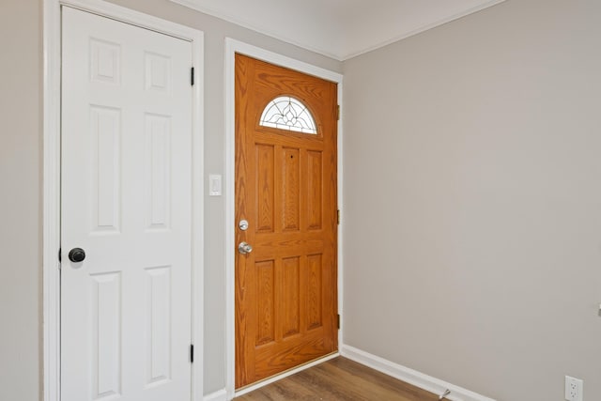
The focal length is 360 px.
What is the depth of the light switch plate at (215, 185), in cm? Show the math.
Edge pixels: (215, 174), (215, 196)
Physical size: about 13.3 cm
Size in pixels = 196 - 174 = 22 px
Depth = focal length * physical size / size in pixels = 360 * 13.3 / 22 = 217.6 cm
